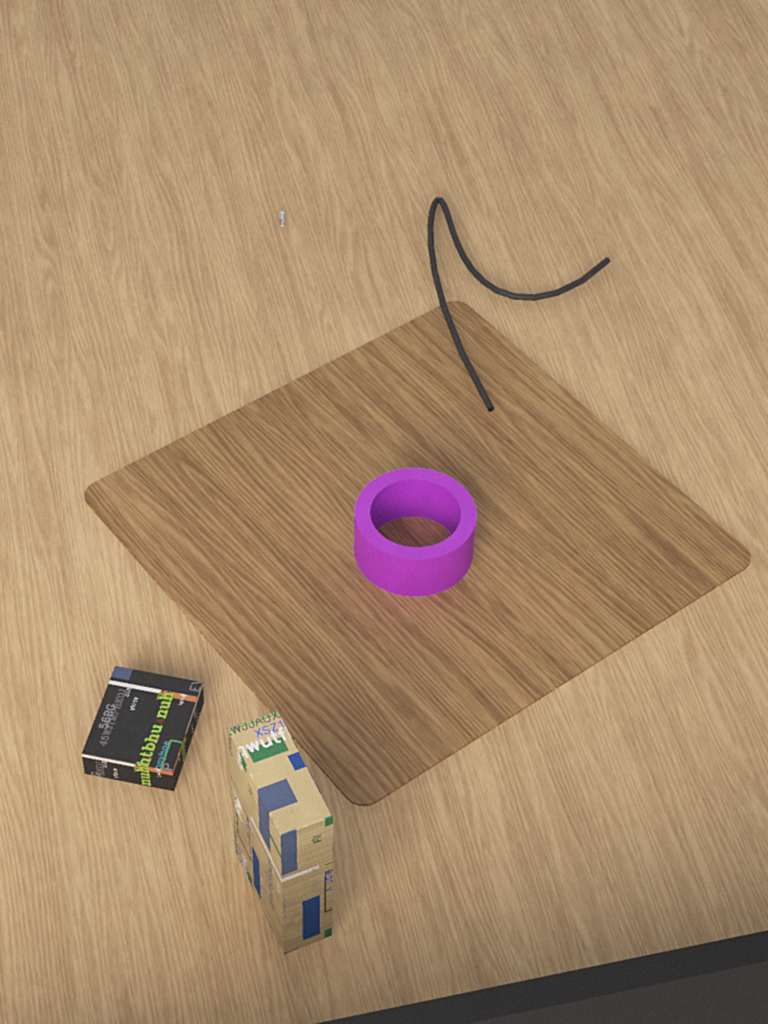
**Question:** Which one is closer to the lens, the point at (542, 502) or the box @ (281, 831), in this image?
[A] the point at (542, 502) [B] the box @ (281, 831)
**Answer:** [B] the box @ (281, 831)

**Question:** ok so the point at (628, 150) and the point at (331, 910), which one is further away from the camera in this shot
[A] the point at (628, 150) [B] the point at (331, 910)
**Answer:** [A] the point at (628, 150)

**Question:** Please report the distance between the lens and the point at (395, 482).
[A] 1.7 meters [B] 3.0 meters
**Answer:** [A] 1.7 meters

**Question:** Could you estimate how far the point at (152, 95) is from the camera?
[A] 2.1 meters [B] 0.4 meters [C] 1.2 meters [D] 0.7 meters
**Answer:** [A] 2.1 meters

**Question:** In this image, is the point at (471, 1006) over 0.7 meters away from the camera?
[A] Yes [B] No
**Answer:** [A] Yes

